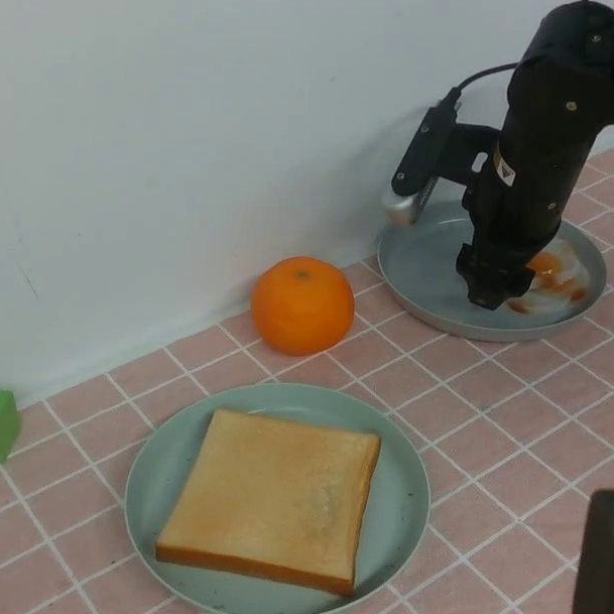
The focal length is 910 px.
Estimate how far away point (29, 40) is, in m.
0.52
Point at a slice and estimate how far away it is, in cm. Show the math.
Position in the image: (268, 514)
Edge pixels: (186, 483), (363, 515)
Size in pixels = √((363 − 186)² + (515 − 483)²) = 180 px
Physical size ≈ 11.1 cm
Distance = focal length × physical size ÷ size in pixels = 910 × 11.1 ÷ 180 = 56.1 cm
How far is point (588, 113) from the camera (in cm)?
52.2
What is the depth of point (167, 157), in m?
0.62
